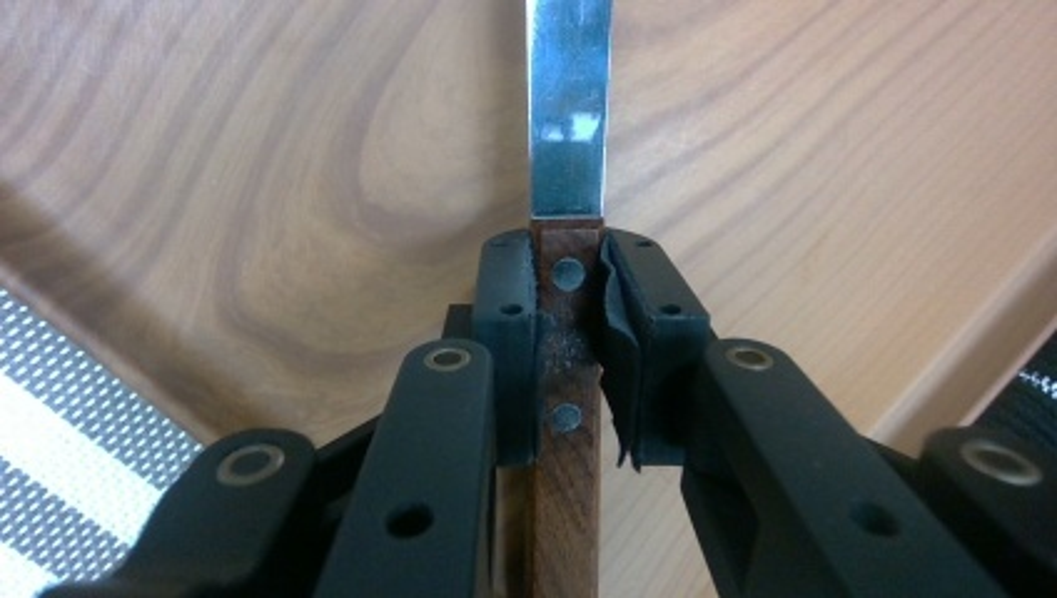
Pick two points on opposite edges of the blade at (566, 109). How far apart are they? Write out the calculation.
Actual size ~ 1.3 cm
Opposite edges: (529, 109), (607, 109)
Apparent size = 607 - 529 = 78 px
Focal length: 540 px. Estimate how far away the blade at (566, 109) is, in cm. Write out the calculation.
Depth = focal length * actual size / apparent size = 540 * 1.3 / 78 = 9.0 cm
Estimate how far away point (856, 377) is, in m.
0.146
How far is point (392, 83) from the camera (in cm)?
10.3
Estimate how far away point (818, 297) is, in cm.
13.9
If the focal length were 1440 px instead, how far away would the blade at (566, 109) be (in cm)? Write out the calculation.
Depth = focal length * actual size / apparent size = 1440 * 1.3 / 78 = 24.0 cm
